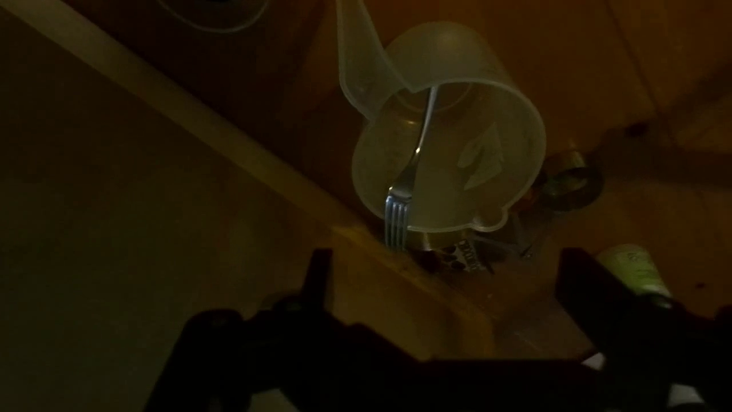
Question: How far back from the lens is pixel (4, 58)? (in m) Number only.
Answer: 0.278

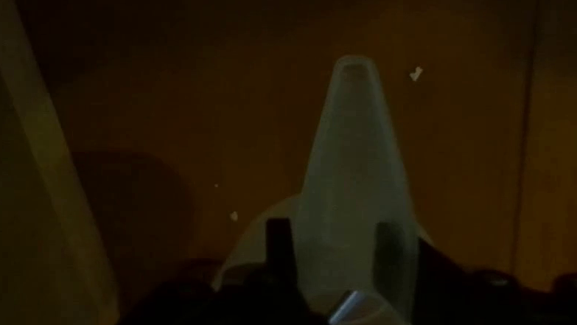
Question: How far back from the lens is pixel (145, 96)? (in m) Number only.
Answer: 0.361

